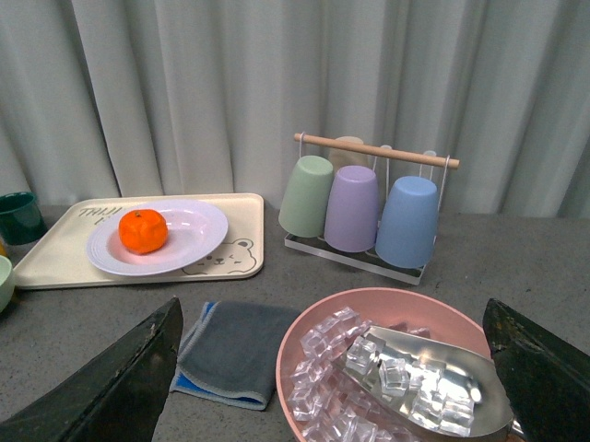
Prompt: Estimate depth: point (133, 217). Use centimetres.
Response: 58.8 centimeters.

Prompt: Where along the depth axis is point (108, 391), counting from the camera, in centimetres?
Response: 6.7 centimeters.

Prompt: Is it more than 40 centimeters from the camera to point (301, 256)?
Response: Yes.

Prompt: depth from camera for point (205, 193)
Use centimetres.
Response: 77.2 centimeters.

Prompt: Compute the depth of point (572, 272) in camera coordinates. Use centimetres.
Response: 57.3 centimeters.

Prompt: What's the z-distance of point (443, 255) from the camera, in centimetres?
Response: 61.3 centimeters.

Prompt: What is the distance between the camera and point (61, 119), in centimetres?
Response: 65.8 centimeters.

